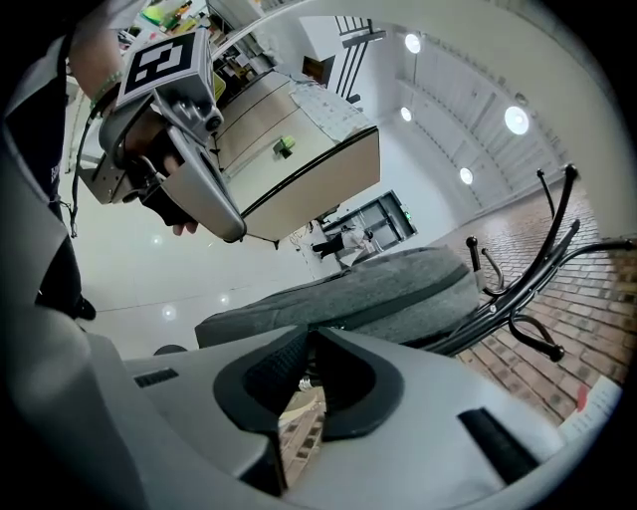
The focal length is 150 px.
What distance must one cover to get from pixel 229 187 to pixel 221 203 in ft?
5.688

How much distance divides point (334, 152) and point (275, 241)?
1429 mm

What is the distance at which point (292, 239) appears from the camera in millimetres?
2601

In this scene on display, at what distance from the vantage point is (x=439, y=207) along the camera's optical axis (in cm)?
338.4

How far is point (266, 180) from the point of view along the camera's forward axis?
1.241 meters

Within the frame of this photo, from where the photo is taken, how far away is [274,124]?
1263mm

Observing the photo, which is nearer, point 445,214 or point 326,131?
point 326,131

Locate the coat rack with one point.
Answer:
(537, 290)

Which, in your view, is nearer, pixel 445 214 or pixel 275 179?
pixel 275 179

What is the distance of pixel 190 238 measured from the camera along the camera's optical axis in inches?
39.36

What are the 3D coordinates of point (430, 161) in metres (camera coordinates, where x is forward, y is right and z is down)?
(3.346, 3.249, -2.668)

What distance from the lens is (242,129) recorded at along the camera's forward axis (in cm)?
142.9

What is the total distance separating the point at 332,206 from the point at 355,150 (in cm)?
78.2

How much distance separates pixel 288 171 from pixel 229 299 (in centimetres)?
116.8

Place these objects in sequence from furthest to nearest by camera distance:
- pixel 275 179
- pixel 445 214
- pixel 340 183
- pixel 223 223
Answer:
pixel 445 214 → pixel 340 183 → pixel 275 179 → pixel 223 223

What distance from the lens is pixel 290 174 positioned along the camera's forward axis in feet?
3.807

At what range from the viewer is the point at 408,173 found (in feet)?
11.804

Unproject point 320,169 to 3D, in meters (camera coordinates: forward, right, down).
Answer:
(1.186, 0.024, -0.720)
